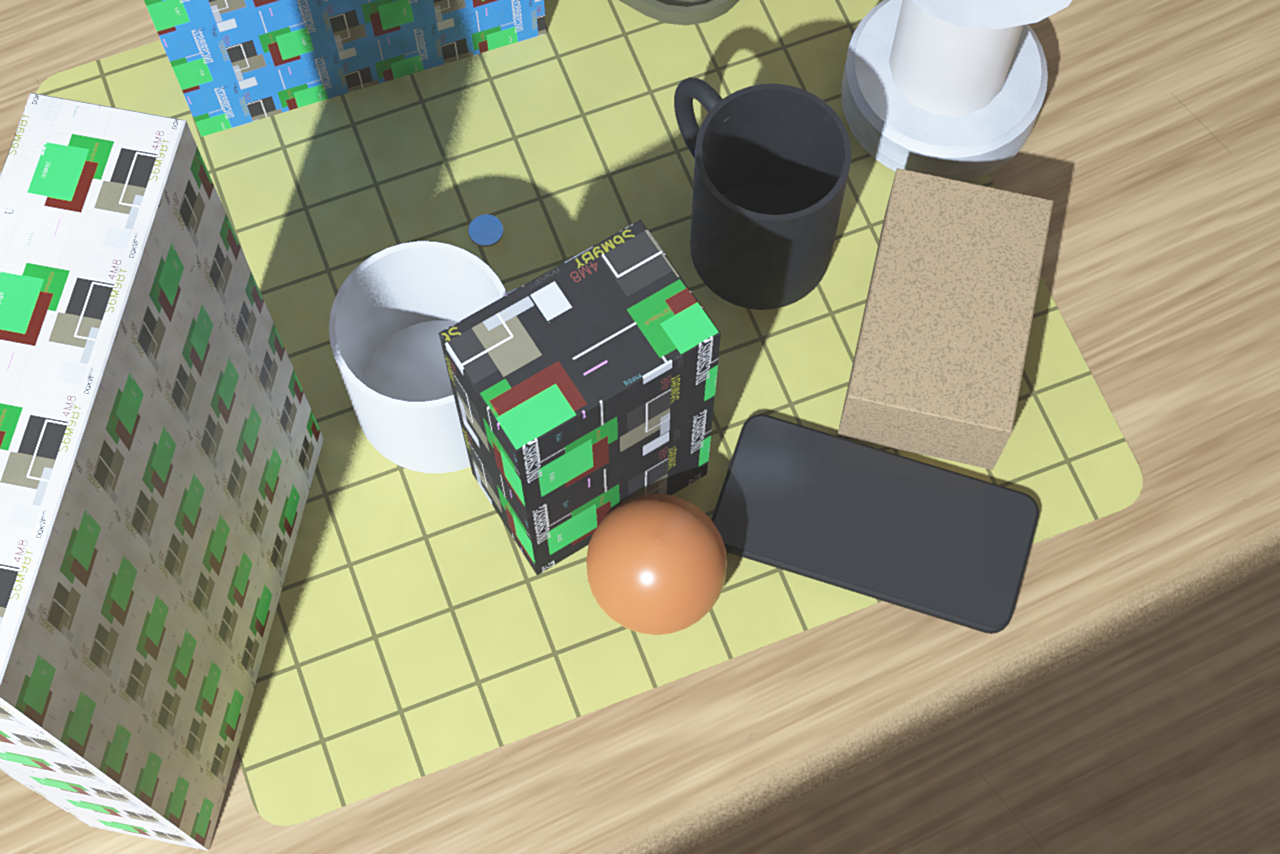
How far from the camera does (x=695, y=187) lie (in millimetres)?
924

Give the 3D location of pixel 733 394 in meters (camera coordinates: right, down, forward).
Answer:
(0.048, -0.017, 0.967)

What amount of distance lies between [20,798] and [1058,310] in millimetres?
567

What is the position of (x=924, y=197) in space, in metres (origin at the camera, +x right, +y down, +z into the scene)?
(0.142, -0.115, 0.948)

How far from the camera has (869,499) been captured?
0.937 metres

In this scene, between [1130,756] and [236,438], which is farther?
[1130,756]

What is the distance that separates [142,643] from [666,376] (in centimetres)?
23.7

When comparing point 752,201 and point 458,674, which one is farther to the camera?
point 752,201

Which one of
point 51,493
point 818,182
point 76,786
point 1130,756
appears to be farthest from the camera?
point 818,182

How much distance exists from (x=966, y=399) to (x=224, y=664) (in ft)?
1.204

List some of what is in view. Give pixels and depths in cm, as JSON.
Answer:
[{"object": "box", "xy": [135, 472], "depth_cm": 68.2}, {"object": "coin", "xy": [485, 230], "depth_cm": 99.8}]

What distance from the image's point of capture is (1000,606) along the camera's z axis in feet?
3.010

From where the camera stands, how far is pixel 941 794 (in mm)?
893

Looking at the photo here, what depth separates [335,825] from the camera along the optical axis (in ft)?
2.913

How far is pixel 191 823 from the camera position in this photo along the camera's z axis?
844 millimetres

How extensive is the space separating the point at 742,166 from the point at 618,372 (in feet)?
0.787

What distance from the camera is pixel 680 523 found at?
2.871 feet

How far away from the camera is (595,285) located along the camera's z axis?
797 millimetres
